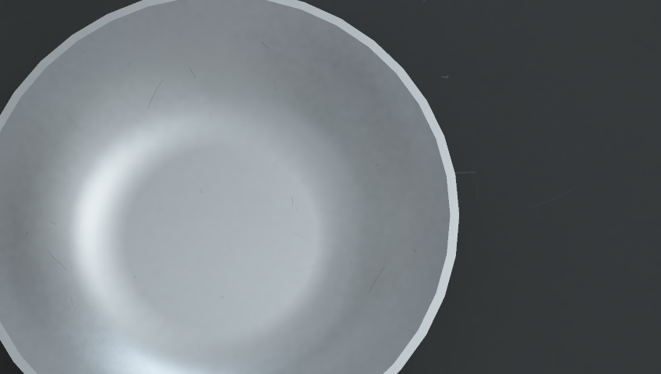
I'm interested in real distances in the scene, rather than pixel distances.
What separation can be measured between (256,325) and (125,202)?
0.07 metres

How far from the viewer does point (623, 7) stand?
53.7 centimetres

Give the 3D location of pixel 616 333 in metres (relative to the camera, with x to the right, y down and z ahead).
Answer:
(0.100, 0.051, 0.498)

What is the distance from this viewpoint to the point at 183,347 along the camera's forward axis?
49.3 cm

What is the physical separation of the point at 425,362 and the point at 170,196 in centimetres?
10.7

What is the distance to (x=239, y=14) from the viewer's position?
1.655 feet

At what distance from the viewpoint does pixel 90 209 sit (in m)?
0.51

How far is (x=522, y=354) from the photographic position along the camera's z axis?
49.6cm

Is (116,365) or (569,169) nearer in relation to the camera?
(116,365)

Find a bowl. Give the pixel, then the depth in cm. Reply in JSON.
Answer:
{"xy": [221, 198], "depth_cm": 51.0}

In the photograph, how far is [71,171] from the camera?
19.88 inches

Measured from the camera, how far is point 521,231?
510 mm

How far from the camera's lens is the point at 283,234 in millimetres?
505

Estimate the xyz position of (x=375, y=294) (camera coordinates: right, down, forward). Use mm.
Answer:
(15, 37, 490)

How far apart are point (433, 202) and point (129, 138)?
0.11m

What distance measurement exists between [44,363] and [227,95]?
0.387ft
